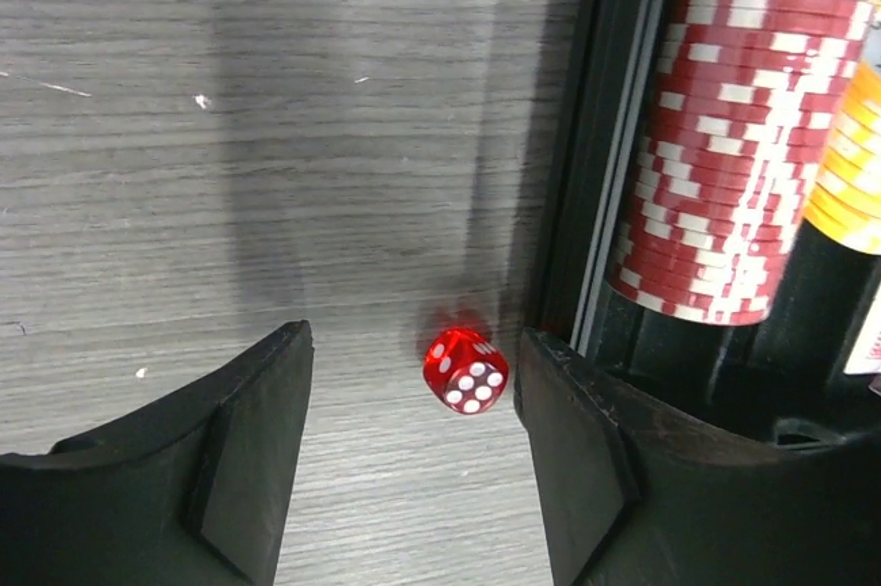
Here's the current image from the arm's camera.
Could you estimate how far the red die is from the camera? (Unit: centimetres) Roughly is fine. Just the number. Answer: 16
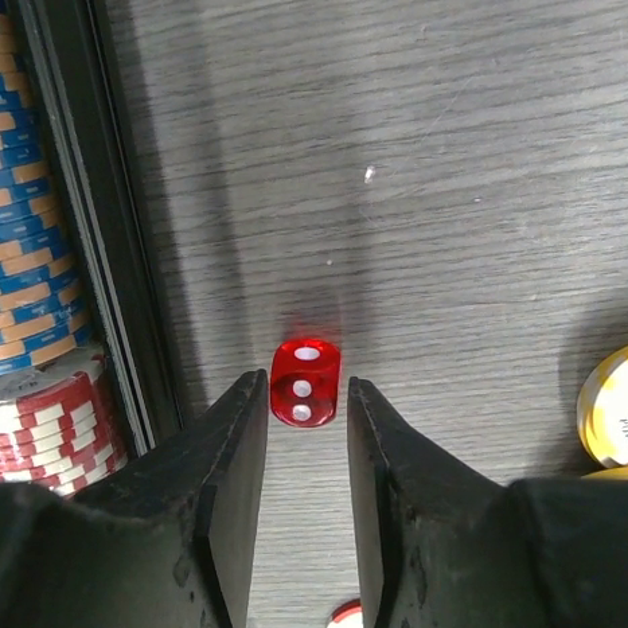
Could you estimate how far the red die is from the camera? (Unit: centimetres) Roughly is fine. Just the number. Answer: 14
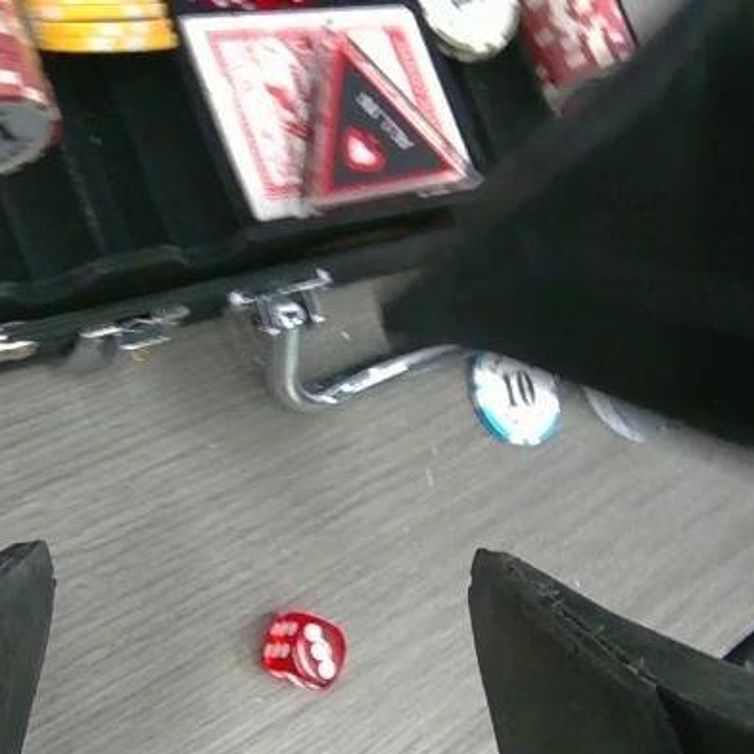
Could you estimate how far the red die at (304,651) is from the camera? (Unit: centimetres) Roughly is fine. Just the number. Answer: 23
